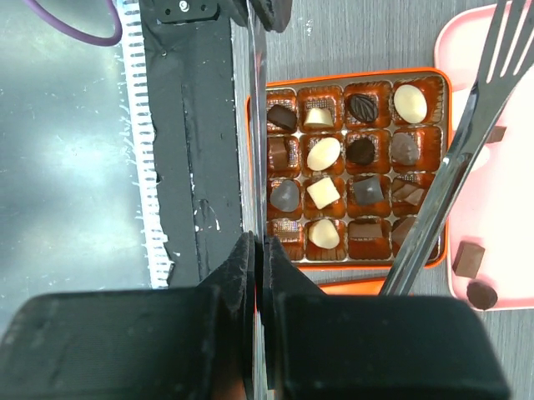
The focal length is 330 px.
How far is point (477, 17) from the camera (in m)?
0.30
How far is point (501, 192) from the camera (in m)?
0.33
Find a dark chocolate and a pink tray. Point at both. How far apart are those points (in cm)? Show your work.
Dark chocolate: at (362, 107), depth ≈ 32.6 cm
Pink tray: at (485, 218), depth ≈ 34.2 cm
Gap across the image ≈ 17.6 cm
Depth gap = 34.2 - 32.6 = 1.6 cm
Distance = √(gap across the image² + depth gap²) = √(17.6² + 1.6²) = 17.7 cm
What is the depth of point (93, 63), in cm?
37.8
